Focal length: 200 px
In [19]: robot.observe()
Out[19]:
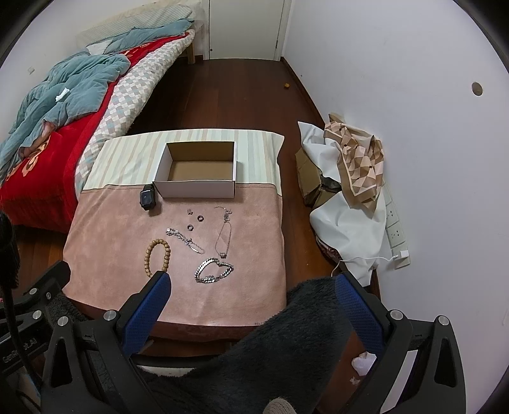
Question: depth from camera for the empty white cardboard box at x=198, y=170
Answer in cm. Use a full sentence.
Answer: The camera is separated from the empty white cardboard box at x=198, y=170 by 47.4 cm.

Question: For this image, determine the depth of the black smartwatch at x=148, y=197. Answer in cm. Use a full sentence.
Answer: The camera depth at the black smartwatch at x=148, y=197 is 38.4 cm.

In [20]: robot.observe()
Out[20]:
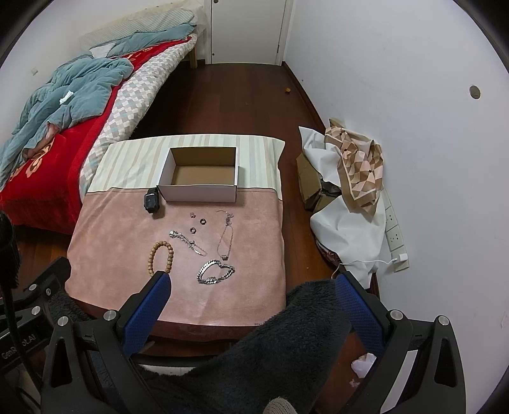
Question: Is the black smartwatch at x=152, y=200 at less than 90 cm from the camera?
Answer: Yes.

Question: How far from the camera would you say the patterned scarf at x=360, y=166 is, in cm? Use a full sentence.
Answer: From where the picture was taken, the patterned scarf at x=360, y=166 is about 72.8 cm away.

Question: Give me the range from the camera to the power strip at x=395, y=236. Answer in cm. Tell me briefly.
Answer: The power strip at x=395, y=236 sits 65.3 cm from the camera.

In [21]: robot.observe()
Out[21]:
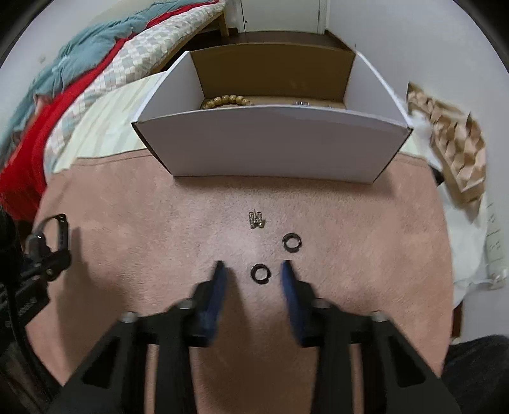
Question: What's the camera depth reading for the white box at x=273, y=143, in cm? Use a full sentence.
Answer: As far as I can tell, the white box at x=273, y=143 is 11.7 cm from the camera.

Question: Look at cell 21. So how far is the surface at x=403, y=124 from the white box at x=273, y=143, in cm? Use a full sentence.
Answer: The distance of the surface at x=403, y=124 from the white box at x=273, y=143 is about 8.5 cm.

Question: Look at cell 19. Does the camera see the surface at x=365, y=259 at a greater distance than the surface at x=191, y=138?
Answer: Yes.

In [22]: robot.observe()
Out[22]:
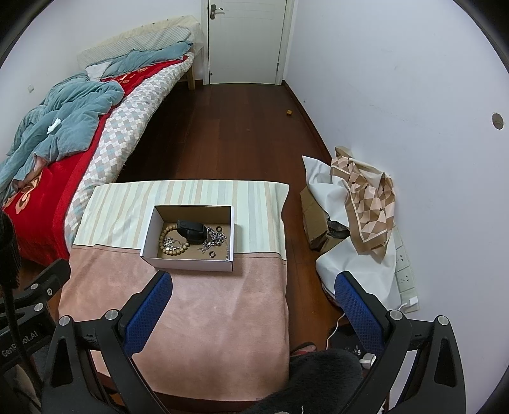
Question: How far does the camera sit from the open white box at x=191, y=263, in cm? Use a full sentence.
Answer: The open white box at x=191, y=263 appears at a camera distance of 34.6 cm.

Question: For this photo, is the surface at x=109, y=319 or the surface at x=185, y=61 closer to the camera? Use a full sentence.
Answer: Of the two, the surface at x=109, y=319 and the surface at x=185, y=61, the one nearest the camera is the surface at x=109, y=319.

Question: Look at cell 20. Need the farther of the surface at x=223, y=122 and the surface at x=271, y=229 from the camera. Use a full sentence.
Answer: Of the surface at x=223, y=122 and the surface at x=271, y=229, the one with the larger depth is the surface at x=223, y=122.

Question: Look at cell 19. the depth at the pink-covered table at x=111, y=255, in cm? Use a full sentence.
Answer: Seen from the camera, the pink-covered table at x=111, y=255 lies at a depth of 36.0 cm.

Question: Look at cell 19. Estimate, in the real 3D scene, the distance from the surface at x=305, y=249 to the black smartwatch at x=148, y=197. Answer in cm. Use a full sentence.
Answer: The straight-line distance between the surface at x=305, y=249 and the black smartwatch at x=148, y=197 is 70.8 cm.

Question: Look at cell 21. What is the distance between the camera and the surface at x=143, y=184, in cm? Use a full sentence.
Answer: The distance between the lens and the surface at x=143, y=184 is 16.3 cm.

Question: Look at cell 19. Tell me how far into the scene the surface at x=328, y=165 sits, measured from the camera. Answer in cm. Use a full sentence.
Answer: The surface at x=328, y=165 has a depth from the camera of 83.8 cm.

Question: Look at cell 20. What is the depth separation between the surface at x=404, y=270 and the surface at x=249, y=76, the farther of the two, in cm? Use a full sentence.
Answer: Depth-wise, the surface at x=249, y=76 exceeds the surface at x=404, y=270 by 105.0 cm.

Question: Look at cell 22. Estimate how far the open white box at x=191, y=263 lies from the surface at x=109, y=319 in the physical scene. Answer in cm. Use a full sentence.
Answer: The real-world distance between the surface at x=109, y=319 and the open white box at x=191, y=263 is approximately 29.9 cm.

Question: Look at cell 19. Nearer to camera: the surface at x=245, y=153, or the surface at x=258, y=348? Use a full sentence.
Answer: Checking the surface at x=245, y=153 against the surface at x=258, y=348, the one with less depth is the surface at x=258, y=348.

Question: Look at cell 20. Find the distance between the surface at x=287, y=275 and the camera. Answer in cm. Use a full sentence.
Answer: Seen from the camera, the surface at x=287, y=275 lies at a depth of 83.1 cm.

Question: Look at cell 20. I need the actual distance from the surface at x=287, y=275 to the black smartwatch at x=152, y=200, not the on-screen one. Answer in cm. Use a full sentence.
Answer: The distance separating the surface at x=287, y=275 and the black smartwatch at x=152, y=200 is roughly 64.5 cm.

